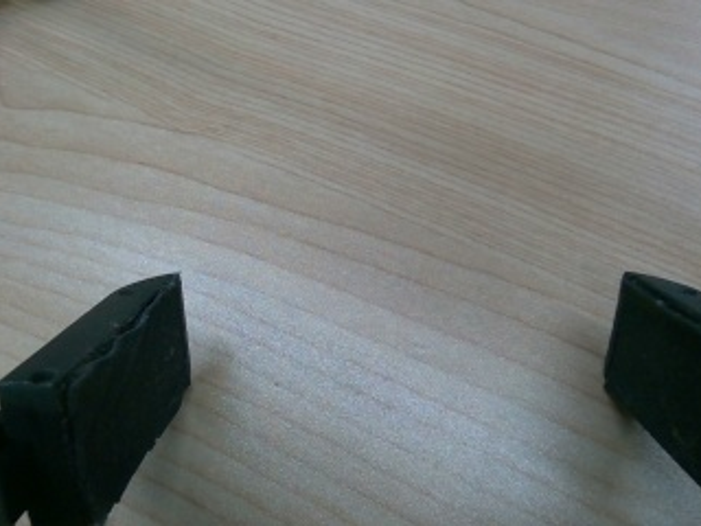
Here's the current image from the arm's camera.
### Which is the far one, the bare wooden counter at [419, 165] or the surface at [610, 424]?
The bare wooden counter at [419, 165] sits farther back.

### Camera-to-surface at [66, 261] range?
Maybe 11.5 cm.

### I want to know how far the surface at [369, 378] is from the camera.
Roughly 10.0 cm.

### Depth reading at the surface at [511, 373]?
Close to 10.0 cm.

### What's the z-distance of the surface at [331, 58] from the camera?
Roughly 14.6 cm from the viewpoint.

